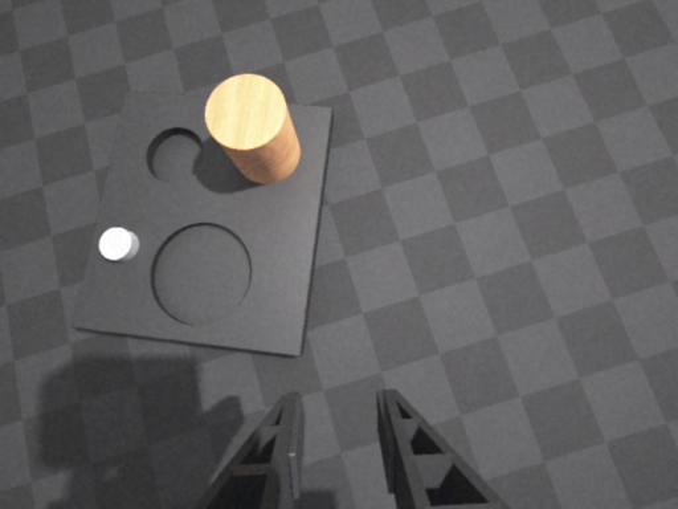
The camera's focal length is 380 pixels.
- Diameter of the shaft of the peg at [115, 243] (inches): 0.6 in
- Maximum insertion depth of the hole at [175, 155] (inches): 0.3 in
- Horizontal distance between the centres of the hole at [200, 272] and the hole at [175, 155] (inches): 2.4 in
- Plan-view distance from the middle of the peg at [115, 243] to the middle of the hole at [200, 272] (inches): 1.6 in
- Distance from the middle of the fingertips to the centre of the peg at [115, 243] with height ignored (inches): 4.8 in
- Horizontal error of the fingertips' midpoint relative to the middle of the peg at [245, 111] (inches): 4.5 in
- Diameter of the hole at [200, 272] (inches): 1.9 in
